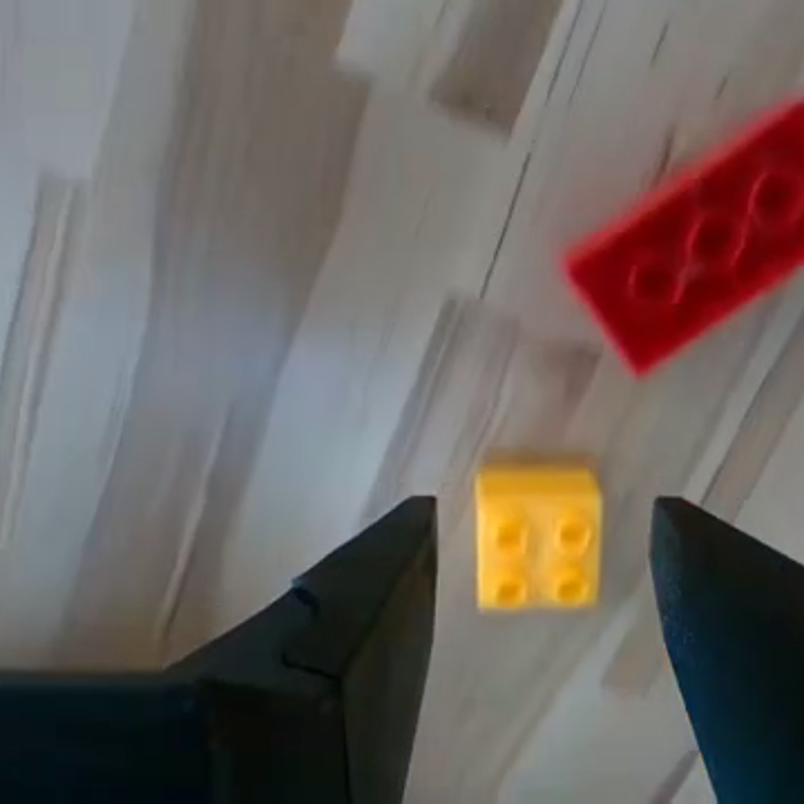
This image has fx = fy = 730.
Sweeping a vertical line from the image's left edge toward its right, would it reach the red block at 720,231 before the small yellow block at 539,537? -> no
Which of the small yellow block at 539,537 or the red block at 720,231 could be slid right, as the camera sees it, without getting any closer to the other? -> the red block
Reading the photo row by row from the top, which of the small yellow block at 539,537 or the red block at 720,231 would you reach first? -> the red block
